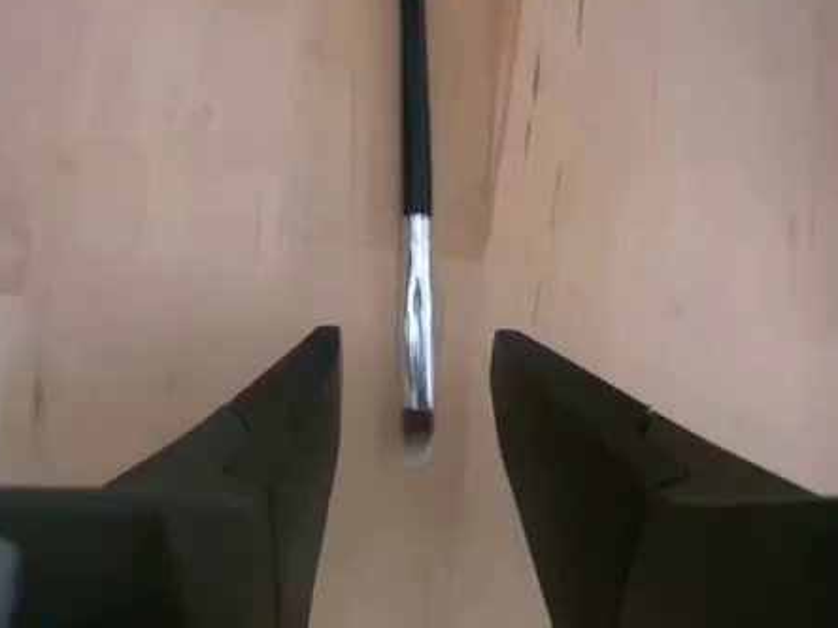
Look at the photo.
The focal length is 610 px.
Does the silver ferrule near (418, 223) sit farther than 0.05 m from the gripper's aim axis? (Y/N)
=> N
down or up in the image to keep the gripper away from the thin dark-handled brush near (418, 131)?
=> down
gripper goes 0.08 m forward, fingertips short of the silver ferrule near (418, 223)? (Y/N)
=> N
